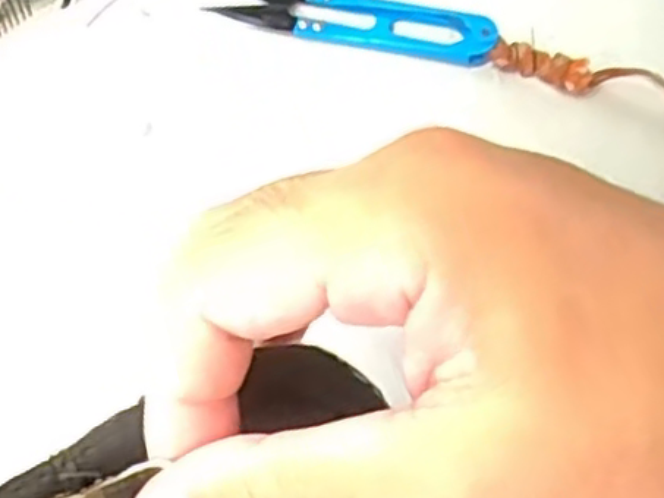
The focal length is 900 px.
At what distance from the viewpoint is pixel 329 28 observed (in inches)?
12.31

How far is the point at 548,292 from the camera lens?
0.137 meters

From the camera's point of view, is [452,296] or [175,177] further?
[175,177]

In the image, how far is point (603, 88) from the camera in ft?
1.023

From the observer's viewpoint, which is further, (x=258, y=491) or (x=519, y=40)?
(x=519, y=40)

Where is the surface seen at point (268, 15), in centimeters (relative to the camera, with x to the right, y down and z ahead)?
(-2.2, -8.3, 31.7)

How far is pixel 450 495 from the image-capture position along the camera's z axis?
0.463 ft

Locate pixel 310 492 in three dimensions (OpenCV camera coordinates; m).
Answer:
(-0.004, 0.041, 0.151)

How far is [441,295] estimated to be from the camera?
0.140 m

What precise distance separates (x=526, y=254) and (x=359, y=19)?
7.65 inches

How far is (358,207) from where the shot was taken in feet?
0.473

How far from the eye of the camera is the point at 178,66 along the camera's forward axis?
0.308 m

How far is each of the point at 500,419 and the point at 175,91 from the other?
200mm

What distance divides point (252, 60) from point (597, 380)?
20.5cm

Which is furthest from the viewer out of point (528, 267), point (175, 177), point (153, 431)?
point (175, 177)

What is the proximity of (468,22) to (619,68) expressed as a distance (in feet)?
0.178

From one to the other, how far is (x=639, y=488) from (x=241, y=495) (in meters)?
0.066

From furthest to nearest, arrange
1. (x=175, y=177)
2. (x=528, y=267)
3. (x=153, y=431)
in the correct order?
(x=175, y=177) > (x=153, y=431) > (x=528, y=267)

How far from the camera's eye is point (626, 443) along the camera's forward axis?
0.137m

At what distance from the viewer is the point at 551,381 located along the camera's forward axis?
13.7 centimetres

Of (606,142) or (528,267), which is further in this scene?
(606,142)

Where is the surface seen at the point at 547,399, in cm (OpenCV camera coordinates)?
(3.3, 2.3, 13.7)
